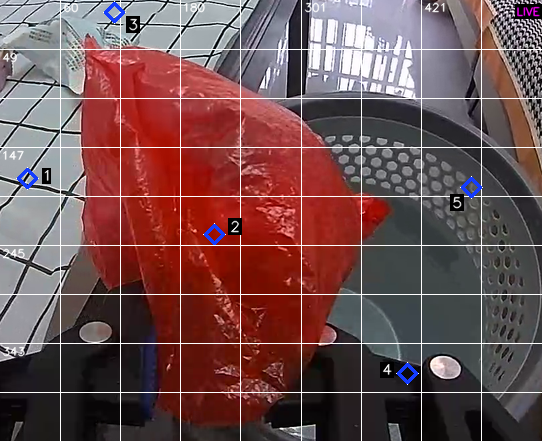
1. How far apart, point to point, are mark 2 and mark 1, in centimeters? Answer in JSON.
{"value_cm": 19.9}
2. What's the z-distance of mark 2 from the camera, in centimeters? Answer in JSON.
{"value_cm": 7.6}
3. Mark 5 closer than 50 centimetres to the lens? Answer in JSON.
{"value": true}
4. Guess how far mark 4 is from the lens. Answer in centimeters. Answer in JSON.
{"value_cm": 7.9}
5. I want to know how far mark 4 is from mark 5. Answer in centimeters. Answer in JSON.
{"value_cm": 26.7}
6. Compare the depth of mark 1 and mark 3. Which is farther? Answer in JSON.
{"value": "mark 3"}
